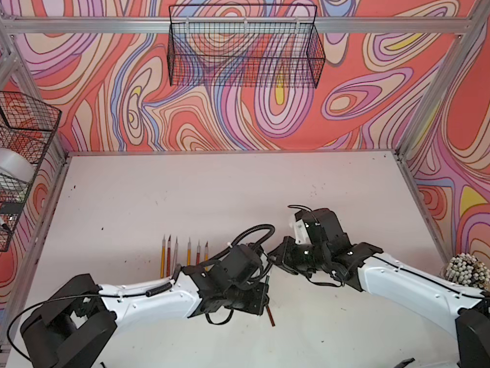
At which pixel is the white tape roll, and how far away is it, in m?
(5, 165), 0.757 m
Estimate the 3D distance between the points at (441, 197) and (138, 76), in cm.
96.9
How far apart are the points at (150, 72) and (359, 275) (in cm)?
78.5
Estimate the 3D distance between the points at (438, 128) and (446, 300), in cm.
76.2
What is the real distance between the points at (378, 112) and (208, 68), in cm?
57.4
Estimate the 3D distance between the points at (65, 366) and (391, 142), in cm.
121.2
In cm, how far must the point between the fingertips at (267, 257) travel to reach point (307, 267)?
13.7
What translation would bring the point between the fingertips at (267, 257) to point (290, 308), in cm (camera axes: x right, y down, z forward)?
6.2, 13.2, 2.5
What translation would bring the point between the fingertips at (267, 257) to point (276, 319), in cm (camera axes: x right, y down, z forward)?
2.6, 15.6, 1.4
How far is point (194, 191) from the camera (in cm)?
111.6
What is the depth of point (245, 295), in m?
0.725
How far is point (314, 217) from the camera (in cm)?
69.5
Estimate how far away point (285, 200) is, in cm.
110.1
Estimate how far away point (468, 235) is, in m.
0.951
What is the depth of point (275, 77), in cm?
106.4
